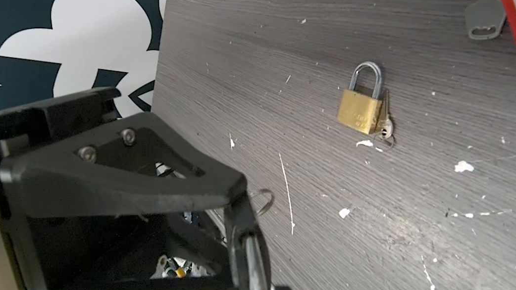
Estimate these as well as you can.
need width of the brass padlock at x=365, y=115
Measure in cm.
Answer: 3.4 centimeters.
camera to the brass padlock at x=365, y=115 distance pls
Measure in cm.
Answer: 26.5 centimeters.
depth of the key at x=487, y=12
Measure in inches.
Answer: 8.1 inches.
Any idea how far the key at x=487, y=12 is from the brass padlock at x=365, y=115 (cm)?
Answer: 10.2 centimeters.
